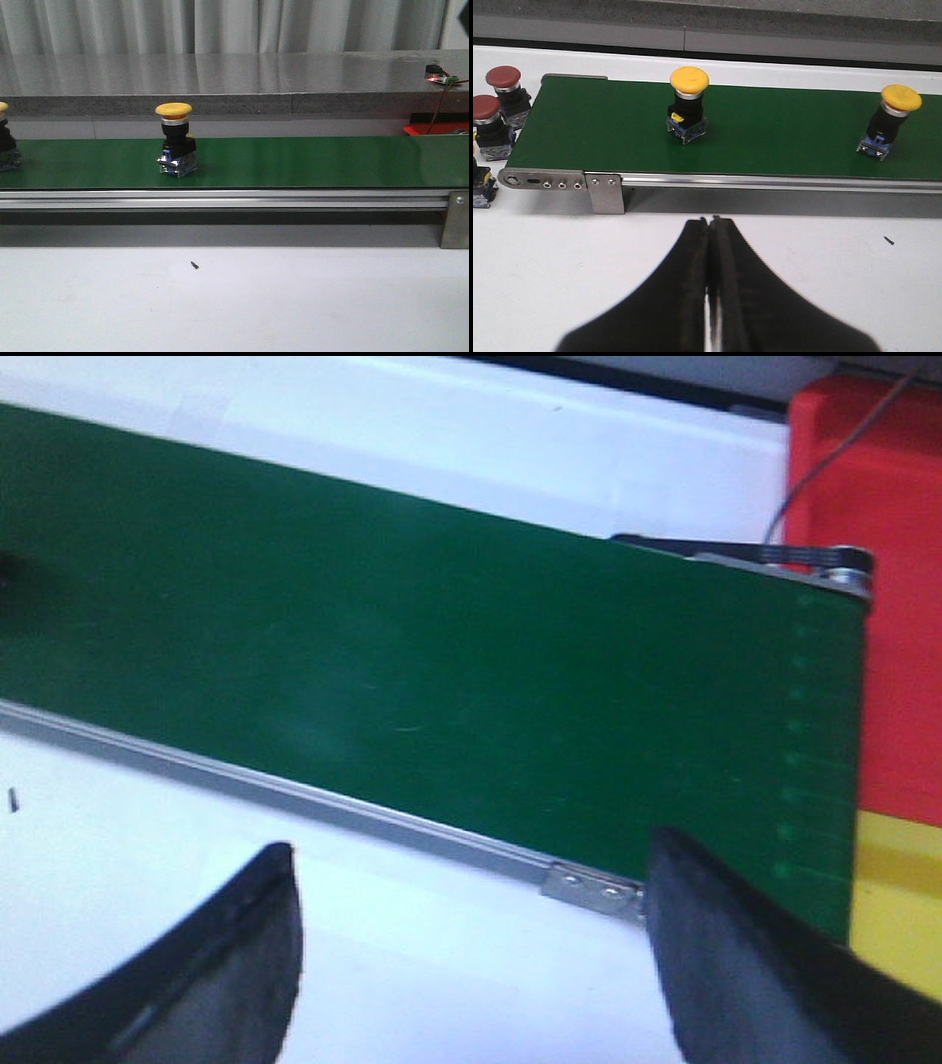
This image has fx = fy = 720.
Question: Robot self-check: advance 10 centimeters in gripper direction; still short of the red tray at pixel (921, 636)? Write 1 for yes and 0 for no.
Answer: 1

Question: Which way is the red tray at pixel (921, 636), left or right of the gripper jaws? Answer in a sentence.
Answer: Measured against the claw, the red tray at pixel (921, 636) lies right.

